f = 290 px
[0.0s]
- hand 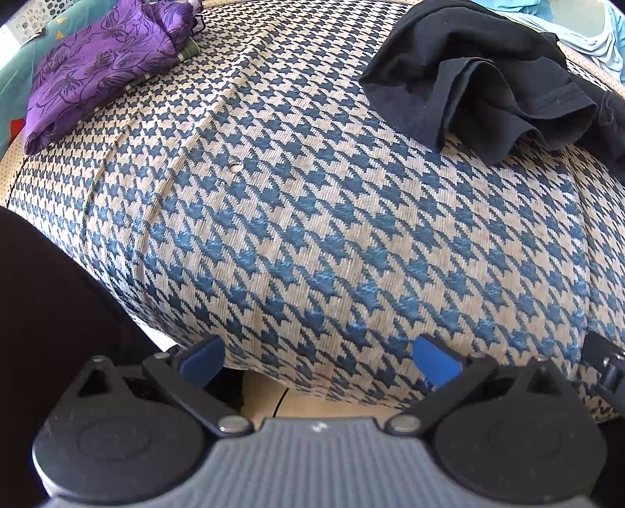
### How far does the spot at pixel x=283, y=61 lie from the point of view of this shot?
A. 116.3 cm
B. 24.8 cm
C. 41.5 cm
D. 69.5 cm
B

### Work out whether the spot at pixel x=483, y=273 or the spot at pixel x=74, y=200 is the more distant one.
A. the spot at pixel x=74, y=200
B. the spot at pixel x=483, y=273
A

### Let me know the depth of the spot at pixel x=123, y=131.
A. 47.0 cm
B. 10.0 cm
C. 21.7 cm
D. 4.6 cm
C

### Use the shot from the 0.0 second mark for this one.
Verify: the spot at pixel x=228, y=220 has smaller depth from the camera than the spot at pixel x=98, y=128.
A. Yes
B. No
A

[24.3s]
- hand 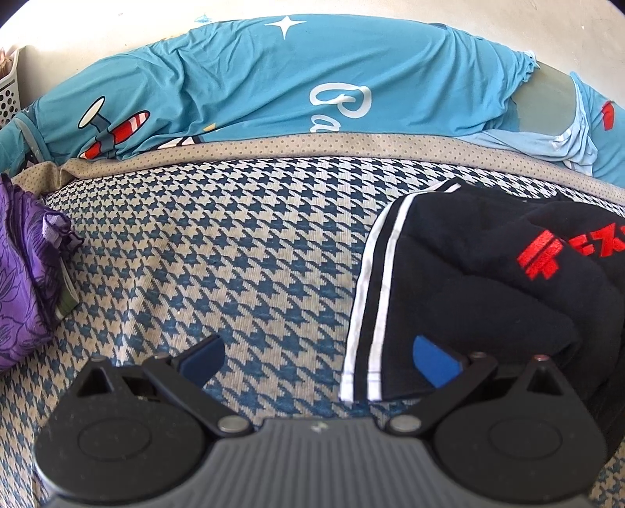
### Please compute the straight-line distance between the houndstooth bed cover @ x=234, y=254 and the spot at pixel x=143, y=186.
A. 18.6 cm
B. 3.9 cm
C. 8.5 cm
A

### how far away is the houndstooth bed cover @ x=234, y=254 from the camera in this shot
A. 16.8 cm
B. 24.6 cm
B

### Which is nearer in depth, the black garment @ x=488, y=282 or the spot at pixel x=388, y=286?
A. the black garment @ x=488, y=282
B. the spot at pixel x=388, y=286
A

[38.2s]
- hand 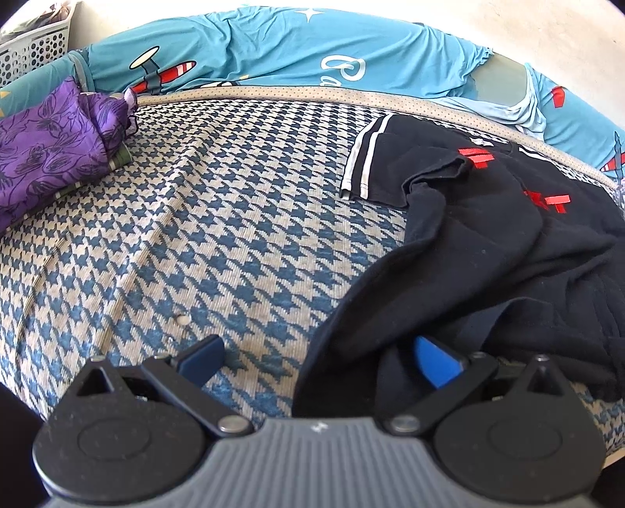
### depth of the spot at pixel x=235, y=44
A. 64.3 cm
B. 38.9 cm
B

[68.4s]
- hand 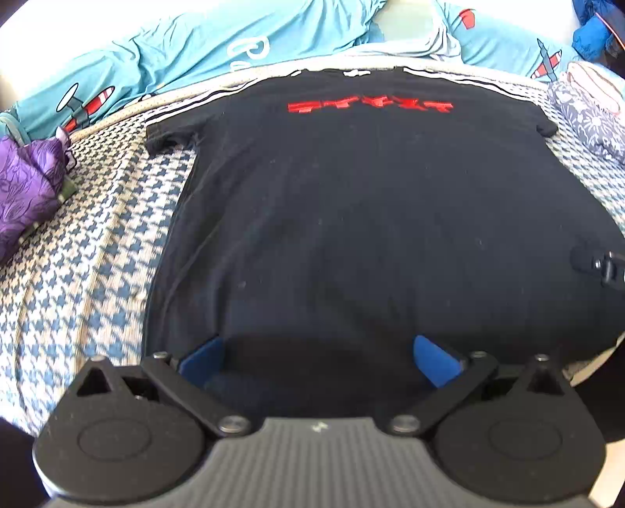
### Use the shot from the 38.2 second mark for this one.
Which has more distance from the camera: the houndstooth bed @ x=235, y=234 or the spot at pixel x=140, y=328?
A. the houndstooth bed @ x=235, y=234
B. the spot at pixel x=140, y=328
A

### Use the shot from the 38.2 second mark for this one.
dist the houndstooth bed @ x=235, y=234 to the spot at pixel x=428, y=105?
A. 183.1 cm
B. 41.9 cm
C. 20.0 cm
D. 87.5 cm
B

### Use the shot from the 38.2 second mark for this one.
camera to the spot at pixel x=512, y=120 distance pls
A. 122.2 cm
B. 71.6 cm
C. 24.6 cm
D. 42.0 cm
D

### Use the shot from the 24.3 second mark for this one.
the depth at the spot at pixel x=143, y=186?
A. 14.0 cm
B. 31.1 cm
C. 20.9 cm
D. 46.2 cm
B

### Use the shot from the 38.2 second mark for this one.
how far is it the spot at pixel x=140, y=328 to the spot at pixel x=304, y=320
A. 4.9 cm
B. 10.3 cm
B

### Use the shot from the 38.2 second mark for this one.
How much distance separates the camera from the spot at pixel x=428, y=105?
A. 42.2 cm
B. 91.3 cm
A

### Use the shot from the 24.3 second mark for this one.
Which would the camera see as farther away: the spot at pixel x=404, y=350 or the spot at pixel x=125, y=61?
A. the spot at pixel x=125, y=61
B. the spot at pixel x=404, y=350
A

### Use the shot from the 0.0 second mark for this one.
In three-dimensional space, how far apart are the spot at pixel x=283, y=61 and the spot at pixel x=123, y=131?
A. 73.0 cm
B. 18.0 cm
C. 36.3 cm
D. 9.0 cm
B

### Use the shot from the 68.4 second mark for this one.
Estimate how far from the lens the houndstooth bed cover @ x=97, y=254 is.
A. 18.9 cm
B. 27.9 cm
A

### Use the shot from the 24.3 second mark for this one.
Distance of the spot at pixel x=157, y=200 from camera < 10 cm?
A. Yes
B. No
B

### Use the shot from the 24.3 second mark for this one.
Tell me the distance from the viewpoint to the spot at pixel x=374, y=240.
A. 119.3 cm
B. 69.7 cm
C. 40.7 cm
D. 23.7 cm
D

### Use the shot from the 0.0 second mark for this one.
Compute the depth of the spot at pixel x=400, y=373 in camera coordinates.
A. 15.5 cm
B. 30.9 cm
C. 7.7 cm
A

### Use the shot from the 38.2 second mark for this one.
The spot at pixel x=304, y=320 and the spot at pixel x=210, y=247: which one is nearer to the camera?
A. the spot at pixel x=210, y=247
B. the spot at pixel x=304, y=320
B

